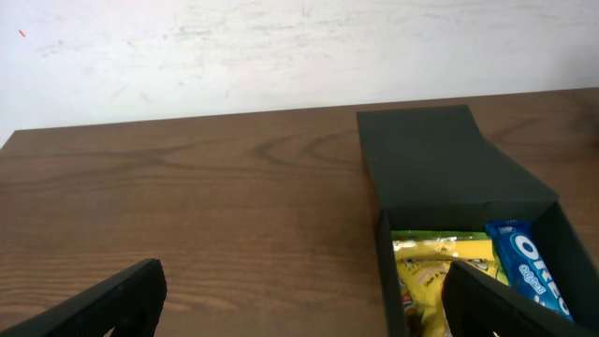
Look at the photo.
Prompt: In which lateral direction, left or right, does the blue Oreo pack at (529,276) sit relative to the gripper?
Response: Right

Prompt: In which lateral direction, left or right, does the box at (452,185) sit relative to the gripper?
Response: Right

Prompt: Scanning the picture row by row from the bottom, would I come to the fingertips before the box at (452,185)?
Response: Yes

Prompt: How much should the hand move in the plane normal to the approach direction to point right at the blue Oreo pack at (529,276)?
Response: Right: 24.9 centimetres and down: 17.7 centimetres

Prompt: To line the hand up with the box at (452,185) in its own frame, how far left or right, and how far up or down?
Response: Right: 19.4 centimetres and down: 11.8 centimetres

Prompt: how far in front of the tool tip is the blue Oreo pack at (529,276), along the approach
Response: 17.3 centimetres

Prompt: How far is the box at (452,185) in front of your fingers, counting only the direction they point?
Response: 26.9 centimetres

